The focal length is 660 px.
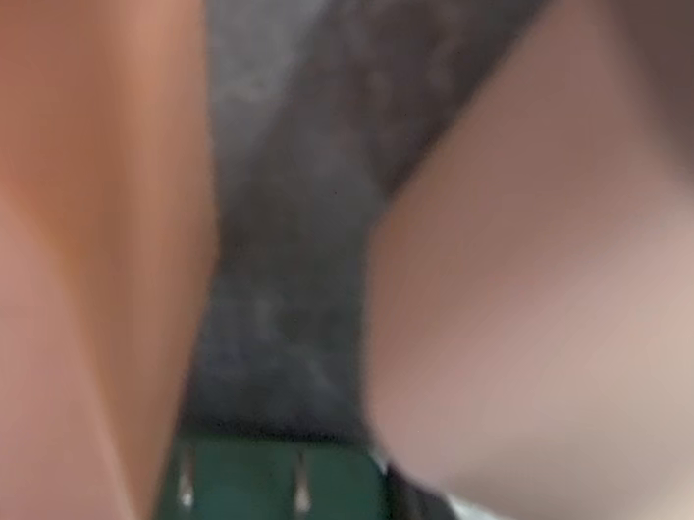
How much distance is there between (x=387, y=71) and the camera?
61 millimetres

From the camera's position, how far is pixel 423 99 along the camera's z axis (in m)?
0.063

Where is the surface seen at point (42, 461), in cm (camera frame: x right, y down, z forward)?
(-2.3, 1.4, 5.0)

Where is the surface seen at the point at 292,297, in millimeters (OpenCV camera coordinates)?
(-7, 4, 85)

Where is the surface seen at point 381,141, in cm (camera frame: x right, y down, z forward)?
(0.3, -1.1, 6.7)

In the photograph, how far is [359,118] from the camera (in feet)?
0.212

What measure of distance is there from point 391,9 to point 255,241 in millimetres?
32

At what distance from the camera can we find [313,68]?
6.1cm

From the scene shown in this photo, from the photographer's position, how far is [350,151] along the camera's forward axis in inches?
2.66

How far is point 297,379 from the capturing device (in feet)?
0.318

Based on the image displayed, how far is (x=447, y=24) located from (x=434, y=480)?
0.114 ft

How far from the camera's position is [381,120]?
0.065 metres

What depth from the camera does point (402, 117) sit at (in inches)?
2.54

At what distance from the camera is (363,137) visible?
0.066 meters
